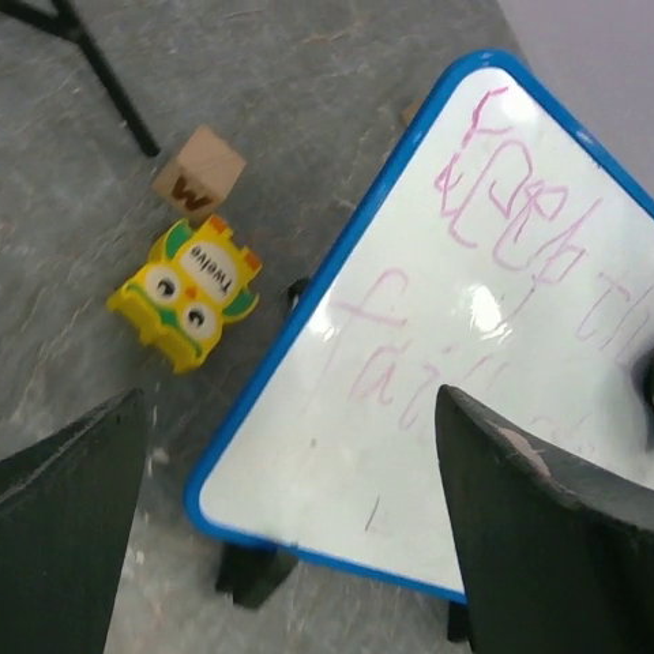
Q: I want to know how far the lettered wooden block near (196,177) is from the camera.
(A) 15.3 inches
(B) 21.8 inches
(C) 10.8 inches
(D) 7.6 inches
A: (C)
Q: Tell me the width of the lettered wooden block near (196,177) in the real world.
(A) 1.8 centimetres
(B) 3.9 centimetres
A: (B)
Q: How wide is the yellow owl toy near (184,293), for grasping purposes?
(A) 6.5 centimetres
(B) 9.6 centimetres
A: (A)
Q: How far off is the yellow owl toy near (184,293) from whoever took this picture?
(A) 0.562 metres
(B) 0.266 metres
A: (B)
